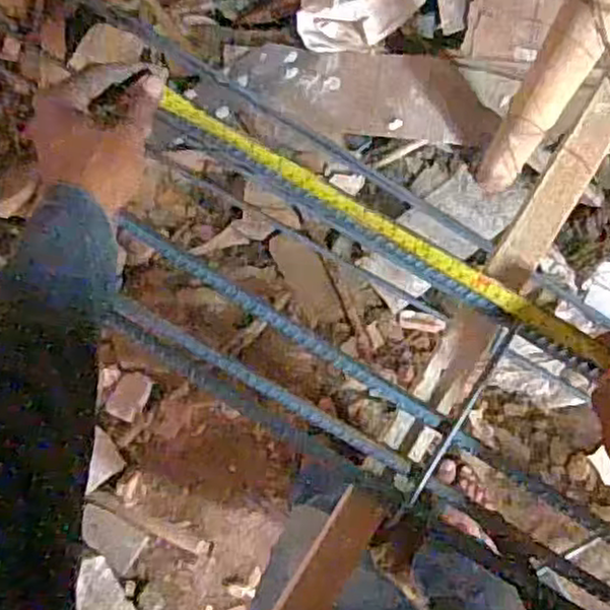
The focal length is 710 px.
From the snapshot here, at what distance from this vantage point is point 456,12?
131.9 cm

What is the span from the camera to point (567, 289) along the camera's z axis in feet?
4.35

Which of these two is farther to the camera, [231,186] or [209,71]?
[209,71]

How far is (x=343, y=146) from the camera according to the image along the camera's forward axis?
1432 millimetres

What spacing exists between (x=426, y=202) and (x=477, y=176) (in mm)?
113

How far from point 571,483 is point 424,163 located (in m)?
0.99

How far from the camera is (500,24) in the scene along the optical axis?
1306 mm

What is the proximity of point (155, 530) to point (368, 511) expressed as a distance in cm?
97.2

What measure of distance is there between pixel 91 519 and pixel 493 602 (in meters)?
1.07

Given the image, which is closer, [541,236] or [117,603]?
[541,236]

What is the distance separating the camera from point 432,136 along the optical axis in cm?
139.5

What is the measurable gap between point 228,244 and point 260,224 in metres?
0.03

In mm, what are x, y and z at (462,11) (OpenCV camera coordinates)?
(303, -554, 1312)

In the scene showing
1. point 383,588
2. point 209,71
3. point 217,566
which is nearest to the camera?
point 383,588

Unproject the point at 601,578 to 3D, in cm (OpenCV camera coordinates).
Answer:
(21.5, 19.6, 49.7)

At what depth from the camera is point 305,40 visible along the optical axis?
4.706 feet

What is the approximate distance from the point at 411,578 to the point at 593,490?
0.15m

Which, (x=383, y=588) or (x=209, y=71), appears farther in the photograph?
(x=209, y=71)

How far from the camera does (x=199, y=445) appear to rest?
4.640 feet

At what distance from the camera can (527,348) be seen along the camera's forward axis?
0.52 meters

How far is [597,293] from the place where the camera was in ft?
4.26

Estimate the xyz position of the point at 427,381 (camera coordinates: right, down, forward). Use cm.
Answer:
(9.5, 5.7, 53.0)

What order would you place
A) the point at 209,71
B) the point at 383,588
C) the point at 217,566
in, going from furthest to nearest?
the point at 209,71
the point at 217,566
the point at 383,588
